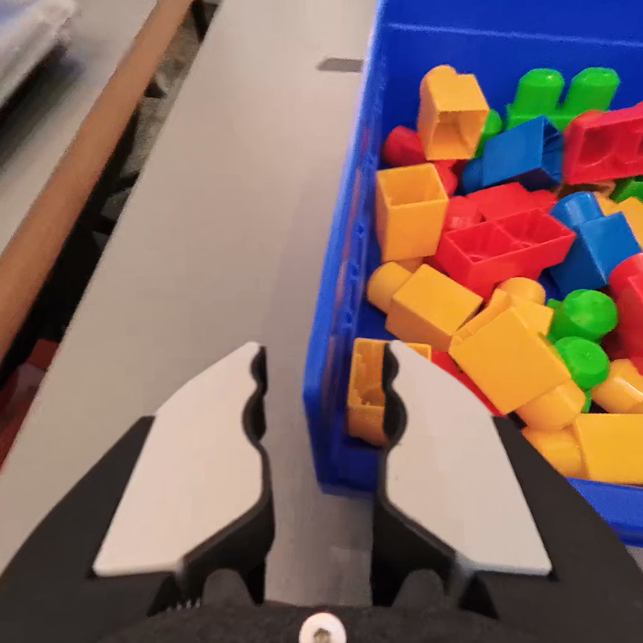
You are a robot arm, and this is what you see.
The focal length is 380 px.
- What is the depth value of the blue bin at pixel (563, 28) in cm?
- Approx. 26.3 cm
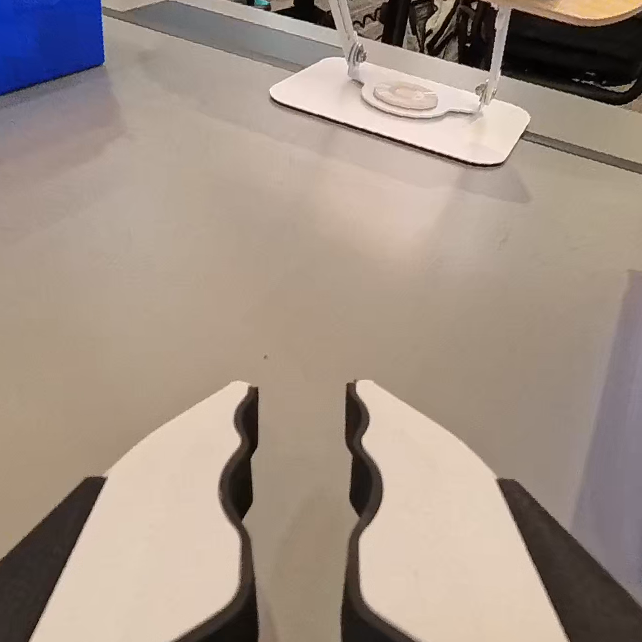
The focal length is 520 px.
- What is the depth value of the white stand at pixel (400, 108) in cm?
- Approx. 53.1 cm
